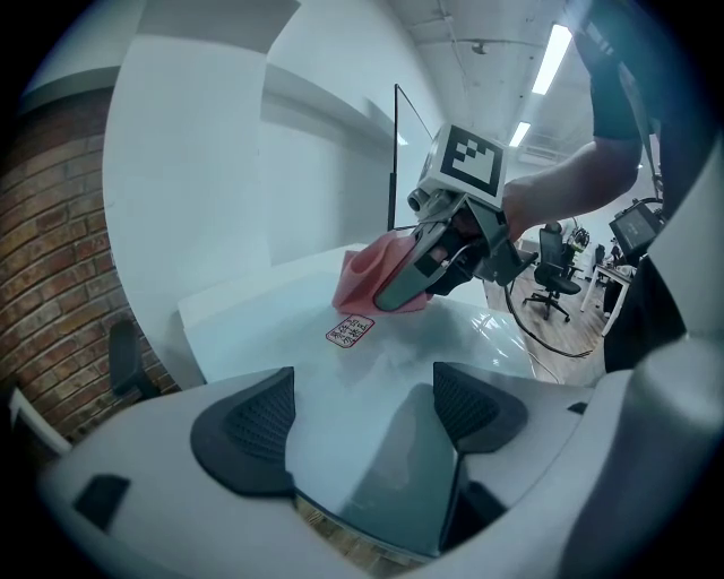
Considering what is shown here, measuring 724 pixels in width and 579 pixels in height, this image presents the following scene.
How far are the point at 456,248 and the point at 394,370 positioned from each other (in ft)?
0.376

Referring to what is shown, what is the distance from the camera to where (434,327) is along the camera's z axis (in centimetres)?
13.5

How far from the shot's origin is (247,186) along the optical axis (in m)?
0.384

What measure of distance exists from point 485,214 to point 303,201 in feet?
2.705

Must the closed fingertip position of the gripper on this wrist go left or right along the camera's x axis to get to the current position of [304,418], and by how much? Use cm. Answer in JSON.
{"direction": "left", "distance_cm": 3.9}

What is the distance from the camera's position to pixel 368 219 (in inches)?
48.30

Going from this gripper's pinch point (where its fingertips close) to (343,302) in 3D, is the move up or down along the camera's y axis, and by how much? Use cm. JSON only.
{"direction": "up", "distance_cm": 3.8}

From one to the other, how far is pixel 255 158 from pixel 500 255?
60.5cm

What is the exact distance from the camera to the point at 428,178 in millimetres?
119

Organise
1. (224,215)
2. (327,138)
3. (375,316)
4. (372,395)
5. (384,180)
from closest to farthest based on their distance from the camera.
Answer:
1. (372,395)
2. (375,316)
3. (224,215)
4. (327,138)
5. (384,180)

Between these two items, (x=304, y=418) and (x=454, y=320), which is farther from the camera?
(x=454, y=320)

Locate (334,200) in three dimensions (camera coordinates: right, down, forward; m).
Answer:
(-0.165, -0.500, 0.902)

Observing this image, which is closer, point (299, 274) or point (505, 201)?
point (505, 201)

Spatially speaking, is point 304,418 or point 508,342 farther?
point 508,342

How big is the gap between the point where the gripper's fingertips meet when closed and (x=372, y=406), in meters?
0.028

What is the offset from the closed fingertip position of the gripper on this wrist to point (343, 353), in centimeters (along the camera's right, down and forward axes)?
(-2.2, -0.7, 0.5)

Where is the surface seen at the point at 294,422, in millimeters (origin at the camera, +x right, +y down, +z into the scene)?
(-36, 71, 72)

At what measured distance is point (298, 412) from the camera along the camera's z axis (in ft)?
0.256

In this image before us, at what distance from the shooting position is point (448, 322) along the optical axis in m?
0.139

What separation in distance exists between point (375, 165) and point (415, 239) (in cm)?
128.0

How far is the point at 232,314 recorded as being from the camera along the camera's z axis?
5.46 inches

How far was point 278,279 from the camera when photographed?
0.426 metres

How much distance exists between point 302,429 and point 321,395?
2.3 centimetres

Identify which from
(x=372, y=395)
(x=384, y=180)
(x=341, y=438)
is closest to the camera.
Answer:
(x=341, y=438)

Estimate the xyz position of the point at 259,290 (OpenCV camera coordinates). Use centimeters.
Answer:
(-24.3, 0.5, 36.3)

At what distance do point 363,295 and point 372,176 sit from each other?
126.5 cm

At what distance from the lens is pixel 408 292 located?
160 millimetres
